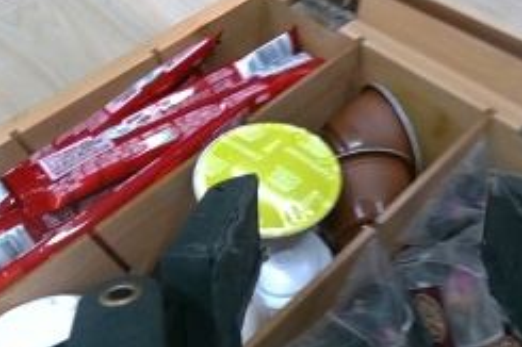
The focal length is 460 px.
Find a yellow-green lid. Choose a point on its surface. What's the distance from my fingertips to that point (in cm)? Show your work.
Where the fingertips would meet: pixel (368, 203), depth ≈ 11.2 cm
Yellow-green lid: pixel (273, 150), depth ≈ 17.8 cm
Forward = object depth - fingertip depth = 17.8 - 11.2 = 6.6 cm
Right of the fingertips ≈ -3.1 cm
Down from the fingertips ≈ -1.7 cm
Total distance = √(forward² + right² + down²) = √(6.6² + (-3.1)² + (-1.7)²) = 7.5 cm
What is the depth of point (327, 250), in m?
0.177
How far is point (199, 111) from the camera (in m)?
0.195
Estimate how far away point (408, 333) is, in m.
0.151
